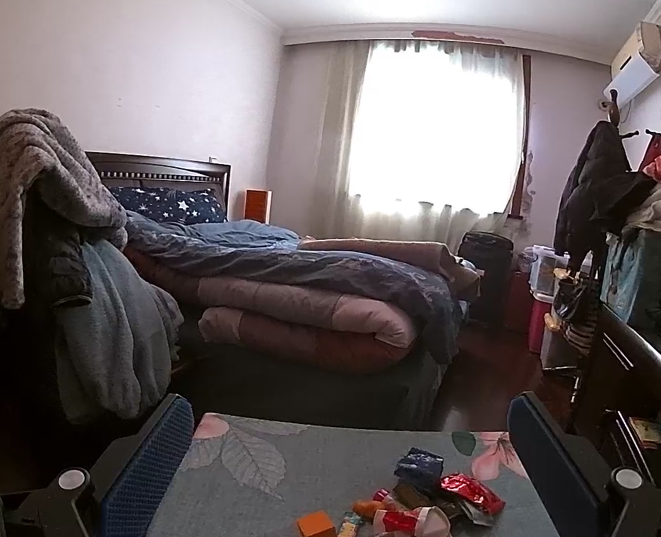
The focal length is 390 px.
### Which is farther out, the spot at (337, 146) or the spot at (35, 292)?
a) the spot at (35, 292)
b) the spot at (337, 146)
b

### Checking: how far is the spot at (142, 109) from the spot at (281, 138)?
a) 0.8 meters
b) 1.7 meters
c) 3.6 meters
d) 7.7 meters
b

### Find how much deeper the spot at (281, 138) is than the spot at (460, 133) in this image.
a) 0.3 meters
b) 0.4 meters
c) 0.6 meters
c

